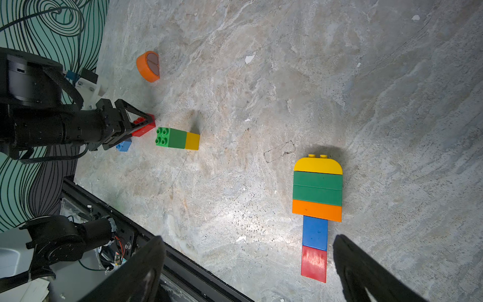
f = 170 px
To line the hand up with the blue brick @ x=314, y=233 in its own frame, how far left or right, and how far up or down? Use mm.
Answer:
Right 94 mm and down 115 mm
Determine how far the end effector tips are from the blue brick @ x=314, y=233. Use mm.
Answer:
179 mm
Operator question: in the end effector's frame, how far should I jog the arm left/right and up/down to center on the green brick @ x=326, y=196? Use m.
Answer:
Right 0.109 m and down 0.071 m
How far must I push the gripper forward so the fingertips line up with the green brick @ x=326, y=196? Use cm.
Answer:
12.0 cm
